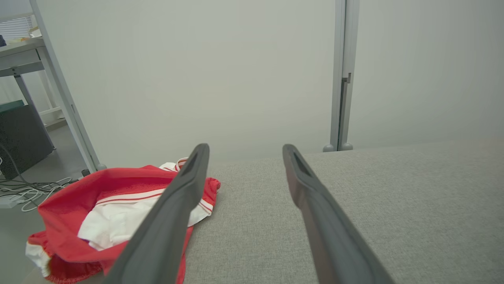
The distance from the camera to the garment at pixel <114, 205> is 9.6 inches.
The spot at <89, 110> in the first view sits 28.5 inches from the camera.
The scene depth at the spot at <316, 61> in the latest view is 24.8 inches.
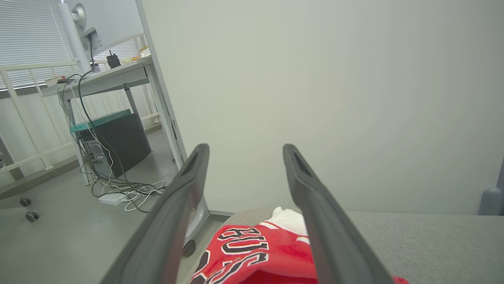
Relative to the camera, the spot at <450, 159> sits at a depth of 18.9 inches.
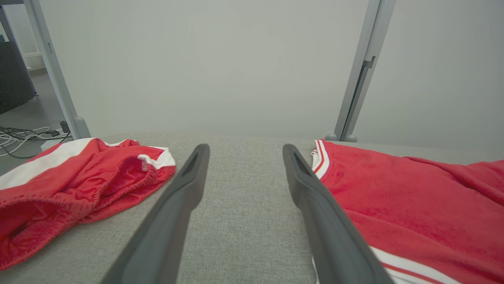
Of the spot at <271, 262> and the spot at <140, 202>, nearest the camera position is the spot at <271, 262>.
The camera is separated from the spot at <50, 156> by 9.7 inches.
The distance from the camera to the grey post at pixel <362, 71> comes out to 23.1 inches.
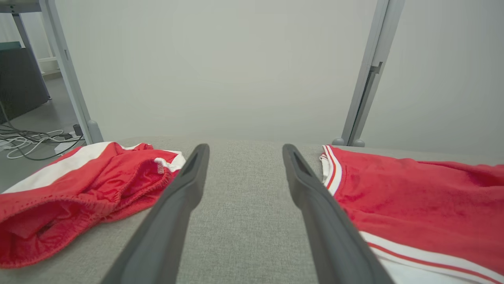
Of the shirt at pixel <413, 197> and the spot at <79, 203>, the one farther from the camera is the shirt at pixel <413, 197>.
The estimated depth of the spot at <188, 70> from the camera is 24.6 inches.
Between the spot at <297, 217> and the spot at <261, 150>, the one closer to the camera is the spot at <297, 217>.
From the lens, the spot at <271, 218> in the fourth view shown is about 8.7 inches away.
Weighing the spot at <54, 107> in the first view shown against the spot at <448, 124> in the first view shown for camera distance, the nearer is the spot at <448, 124> in the first view shown.
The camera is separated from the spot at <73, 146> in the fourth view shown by 39.4 inches.
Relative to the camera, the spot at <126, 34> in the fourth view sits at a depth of 23.2 inches.
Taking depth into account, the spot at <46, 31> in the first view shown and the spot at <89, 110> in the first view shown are 11.6 inches apart.
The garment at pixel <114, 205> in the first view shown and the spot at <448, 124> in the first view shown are 40.2 inches apart.
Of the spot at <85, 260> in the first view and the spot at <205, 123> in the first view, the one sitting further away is the spot at <205, 123> in the first view.
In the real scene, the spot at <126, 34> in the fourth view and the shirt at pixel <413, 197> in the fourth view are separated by 31.4 inches, point to point.
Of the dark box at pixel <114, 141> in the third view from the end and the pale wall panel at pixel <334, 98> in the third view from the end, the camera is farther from the dark box.
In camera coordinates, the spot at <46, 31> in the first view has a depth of 24.1 inches.
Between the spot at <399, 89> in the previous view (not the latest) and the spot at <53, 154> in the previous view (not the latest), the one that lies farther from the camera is the spot at <399, 89> in the previous view (not the latest).
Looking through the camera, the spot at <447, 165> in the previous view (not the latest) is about 9.2 inches away.
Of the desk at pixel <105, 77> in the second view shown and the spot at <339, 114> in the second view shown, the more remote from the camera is the desk at pixel <105, 77> in the second view shown.
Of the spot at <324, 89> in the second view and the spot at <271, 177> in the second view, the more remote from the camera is the spot at <271, 177> in the second view.
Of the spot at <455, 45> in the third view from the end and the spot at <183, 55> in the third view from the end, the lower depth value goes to the spot at <455, 45> in the third view from the end.
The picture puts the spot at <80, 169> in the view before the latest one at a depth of 9.1 inches.
